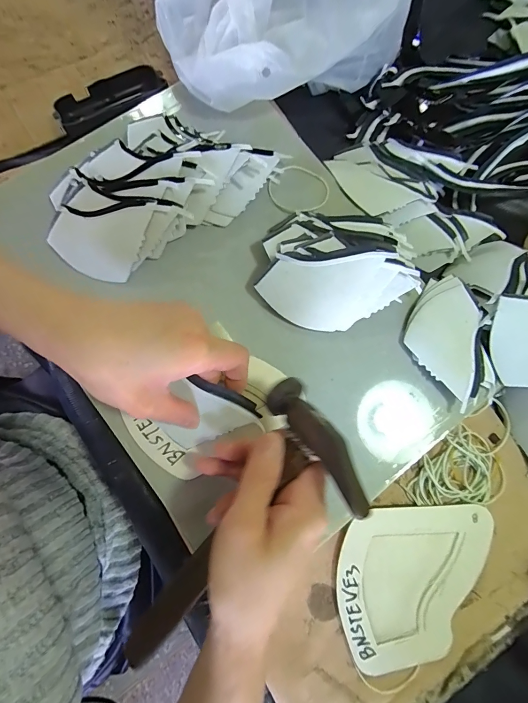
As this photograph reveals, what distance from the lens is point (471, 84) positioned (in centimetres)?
34.7

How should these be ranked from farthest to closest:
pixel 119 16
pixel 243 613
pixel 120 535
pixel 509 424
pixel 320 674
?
pixel 119 16 → pixel 120 535 → pixel 509 424 → pixel 320 674 → pixel 243 613

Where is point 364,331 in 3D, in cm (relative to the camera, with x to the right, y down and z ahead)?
(8.6, -1.7, 28.5)

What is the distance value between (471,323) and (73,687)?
0.367 m

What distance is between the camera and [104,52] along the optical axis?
1.219 ft

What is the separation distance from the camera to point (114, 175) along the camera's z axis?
0.892ft

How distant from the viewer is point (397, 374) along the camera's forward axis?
285mm

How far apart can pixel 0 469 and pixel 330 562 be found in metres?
0.276

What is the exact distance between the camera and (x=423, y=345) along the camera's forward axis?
11.12 inches

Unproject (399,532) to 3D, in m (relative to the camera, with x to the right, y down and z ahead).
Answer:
(0.111, 0.150, 0.277)

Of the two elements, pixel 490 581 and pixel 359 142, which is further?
pixel 359 142

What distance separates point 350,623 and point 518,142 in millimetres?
483

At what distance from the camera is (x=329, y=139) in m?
0.370

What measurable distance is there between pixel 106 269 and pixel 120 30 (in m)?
0.310

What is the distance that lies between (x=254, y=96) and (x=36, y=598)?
38.9 centimetres

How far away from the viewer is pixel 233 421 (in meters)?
0.253

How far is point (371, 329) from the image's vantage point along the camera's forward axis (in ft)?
0.939

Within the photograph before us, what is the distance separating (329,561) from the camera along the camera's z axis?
0.277 m

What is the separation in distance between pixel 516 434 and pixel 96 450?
37.8 centimetres

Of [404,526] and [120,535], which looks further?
[120,535]

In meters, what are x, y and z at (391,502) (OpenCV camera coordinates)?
(0.109, 0.129, 0.286)

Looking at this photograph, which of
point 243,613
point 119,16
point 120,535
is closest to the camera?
point 243,613

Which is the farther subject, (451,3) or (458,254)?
(451,3)
